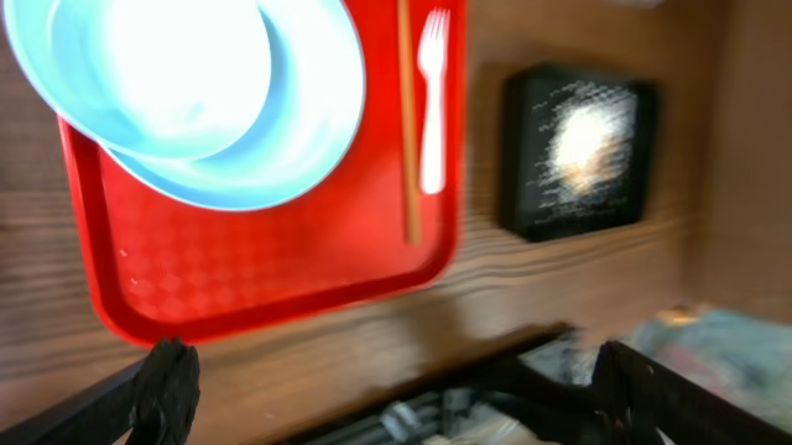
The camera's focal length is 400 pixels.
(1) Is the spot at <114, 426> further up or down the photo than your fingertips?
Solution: Down.
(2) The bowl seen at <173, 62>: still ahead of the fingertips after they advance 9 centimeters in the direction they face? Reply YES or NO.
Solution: YES.
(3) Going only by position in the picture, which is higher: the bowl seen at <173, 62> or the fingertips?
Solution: The bowl seen at <173, 62>.
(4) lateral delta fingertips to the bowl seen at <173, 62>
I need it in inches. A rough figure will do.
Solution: Left by 6 inches.
